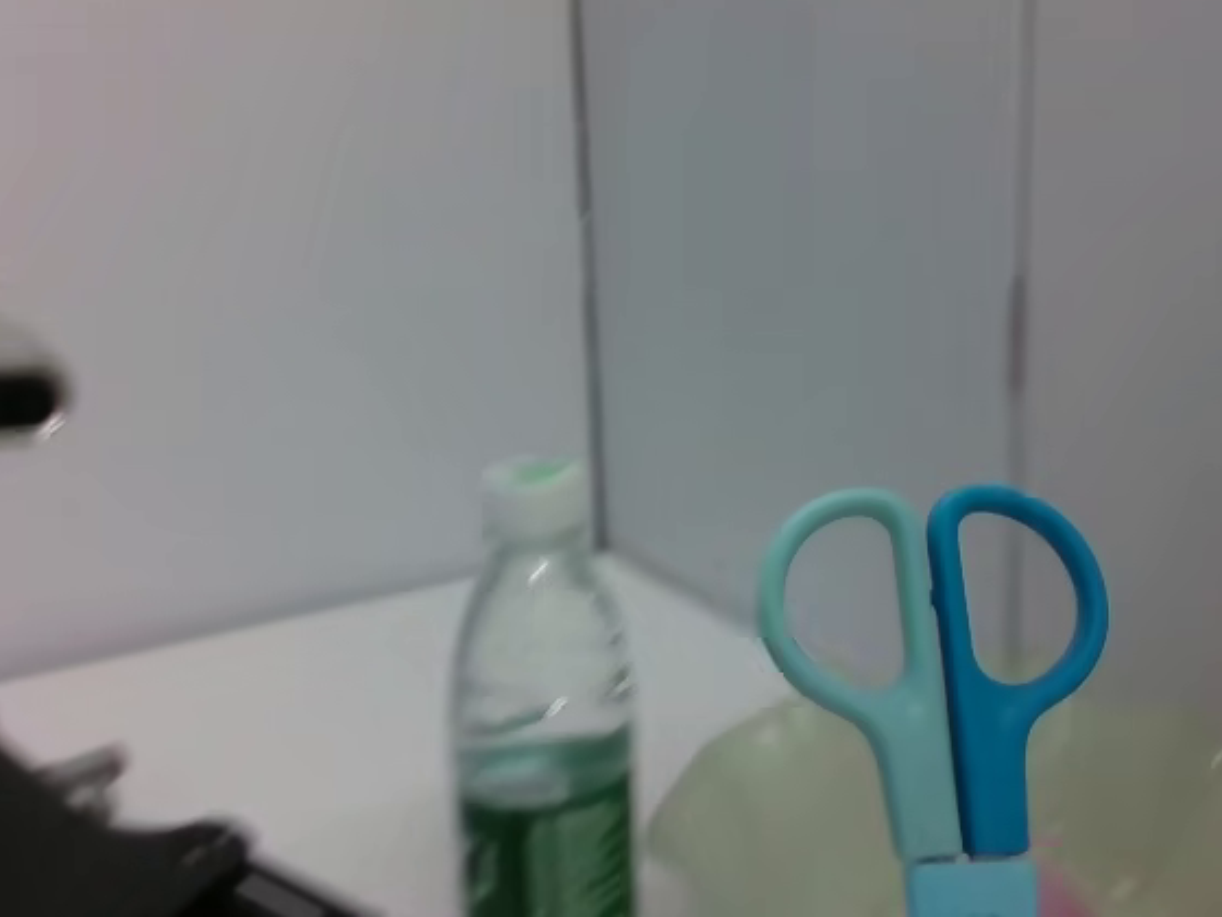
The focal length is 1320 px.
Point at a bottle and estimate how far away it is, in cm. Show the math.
Position in the image: (544, 682)
Opposite edges: (452, 688), (631, 688)
Span in pixels = 631 - 452 = 179 px
Physical span ~ 5.7 cm
Distance = focal length * physical span / span in pixels = 1320 * 5.7 / 179 = 42.0 cm
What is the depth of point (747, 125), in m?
0.706
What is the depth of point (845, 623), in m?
0.684
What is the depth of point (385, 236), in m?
0.838
